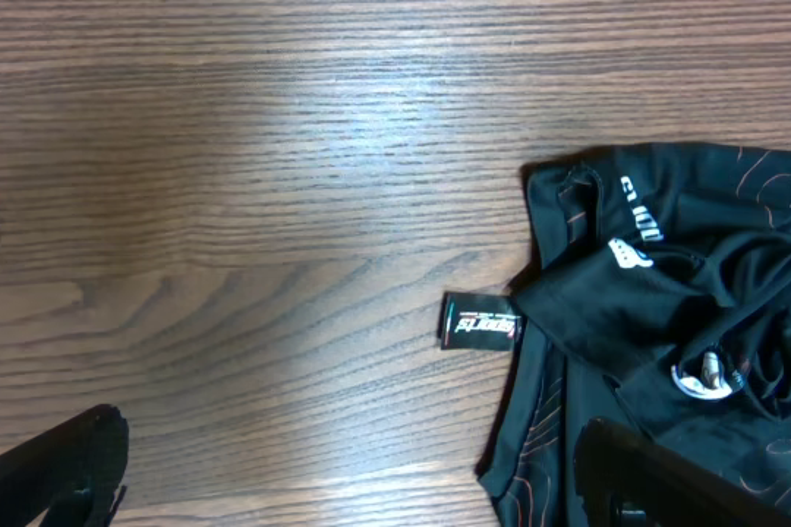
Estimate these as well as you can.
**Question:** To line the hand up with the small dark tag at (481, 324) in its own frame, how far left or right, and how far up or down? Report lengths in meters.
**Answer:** Right 0.066 meters, down 0.063 meters

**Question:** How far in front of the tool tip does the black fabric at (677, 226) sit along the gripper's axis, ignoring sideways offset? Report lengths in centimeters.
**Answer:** 15.1 centimeters

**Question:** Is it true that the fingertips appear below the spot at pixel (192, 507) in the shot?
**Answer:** No

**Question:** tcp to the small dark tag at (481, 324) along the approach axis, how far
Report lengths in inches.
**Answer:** 5.4 inches

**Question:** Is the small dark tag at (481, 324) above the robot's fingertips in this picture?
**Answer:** Yes

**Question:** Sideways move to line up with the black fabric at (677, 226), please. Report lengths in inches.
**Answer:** Right 6.4 inches

